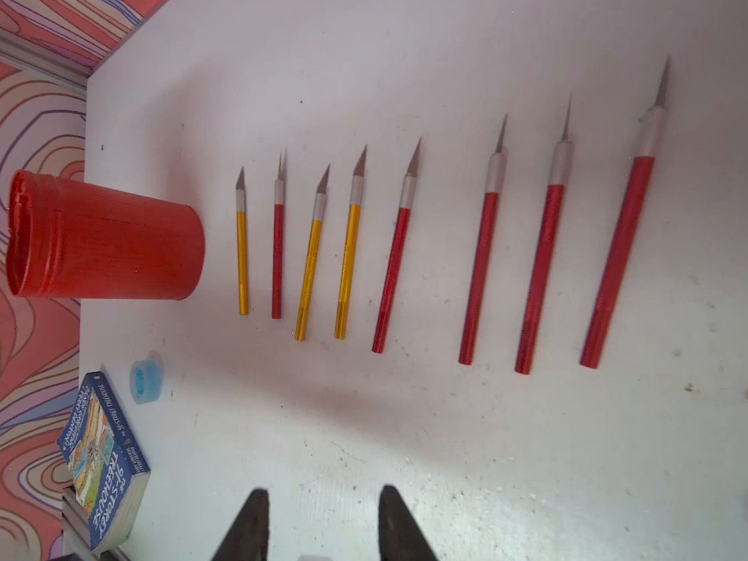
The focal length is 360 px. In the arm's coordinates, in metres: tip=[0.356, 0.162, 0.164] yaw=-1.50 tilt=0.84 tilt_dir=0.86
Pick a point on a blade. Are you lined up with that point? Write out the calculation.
Blade: pixel (663, 84)
Spot straight below the gripper: (490, 411)
Offset right in the image ≈ 0.084 m
Offset up in the image ≈ 0.151 m
Image right, in the arm's axes = (cos(yaw), sin(yaw)) = (cos(-1.50), sin(-1.50)) = (0.071, -0.997)
Image up, in the arm's axes = (-sin(yaw), cos(yaw)) = (0.997, 0.071)
Move = offset right · image right + offset up · image up = 0.084 · (0.071, -0.997) + 0.151 · (0.997, 0.071) = (0.157, -0.073) m
New position = tip + move = (0.356, 0.162) + (0.157, -0.073) = (0.513, 0.089) m
Distance to move = √(0.157² + (-0.073)²) = 0.173 m
Lined up (within 0.02 m)? 0.173 ≥ 0.02, so no
